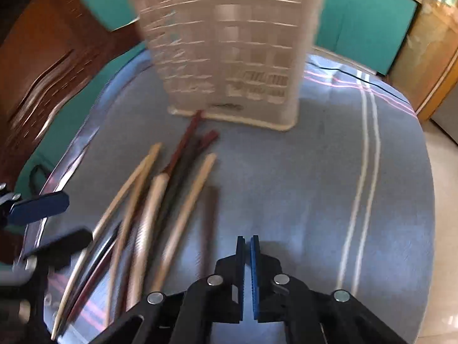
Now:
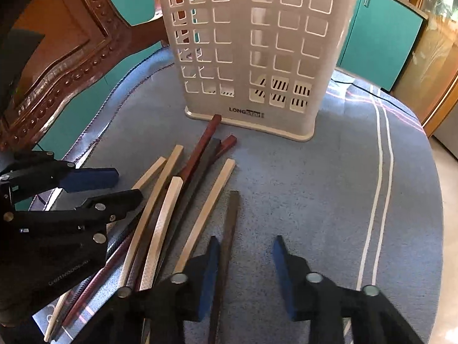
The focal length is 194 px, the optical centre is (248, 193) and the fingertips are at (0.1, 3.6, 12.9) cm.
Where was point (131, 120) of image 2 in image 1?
[119, 122]
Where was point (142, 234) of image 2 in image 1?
[128, 233]
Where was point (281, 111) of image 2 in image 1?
[260, 103]
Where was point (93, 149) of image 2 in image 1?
[85, 153]
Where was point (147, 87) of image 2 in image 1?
[133, 88]
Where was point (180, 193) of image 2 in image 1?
[165, 190]
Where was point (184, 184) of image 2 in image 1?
[168, 182]
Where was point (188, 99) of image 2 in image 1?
[171, 98]
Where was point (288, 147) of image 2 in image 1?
[269, 138]
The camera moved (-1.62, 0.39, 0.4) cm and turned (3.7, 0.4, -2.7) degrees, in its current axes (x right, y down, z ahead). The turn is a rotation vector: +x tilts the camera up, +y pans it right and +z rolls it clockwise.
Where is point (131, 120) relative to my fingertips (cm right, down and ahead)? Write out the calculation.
Same point in image 1: (119, 122)
Lens distortion: too large to triangulate
Depth ≈ 17.1 cm
Right of the camera ≈ -12.5 cm
Down from the camera ≈ -7.9 cm
Offset = (right, down, depth) - fingertips = (-12.5, -7.9, 17.1) - (0.1, 3.6, 12.9) = (-12.6, -11.5, 4.2) cm
If I closed now, would that point be between the fingertips? no
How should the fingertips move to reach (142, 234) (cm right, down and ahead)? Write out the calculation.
Same point in image 1: (128, 233)
Lens distortion: too large to triangulate
Depth ≈ 11.9 cm
Right of the camera ≈ -7.4 cm
Down from the camera ≈ 2.8 cm
Offset = (right, down, depth) - fingertips = (-7.4, 2.8, 11.9) - (0.1, 3.6, 12.9) = (-7.5, -0.8, -1.0) cm
If I closed now, would that point be between the fingertips? no
